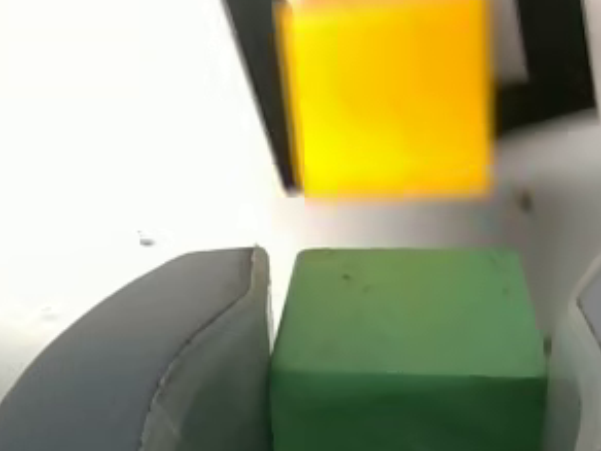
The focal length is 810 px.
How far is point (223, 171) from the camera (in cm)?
26.2
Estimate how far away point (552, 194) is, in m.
0.249
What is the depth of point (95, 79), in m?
0.253
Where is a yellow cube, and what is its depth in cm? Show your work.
Pixel: (383, 62)
Endpoints: (287, 94), (490, 80)
Size in pixels = √((490 - 287)² + (94 - 80)²) = 203 px
Actual size ≈ 4.1 cm
Distance = focal length · actual size / size in pixels = 810 · 4.1 / 203 = 16.4 cm
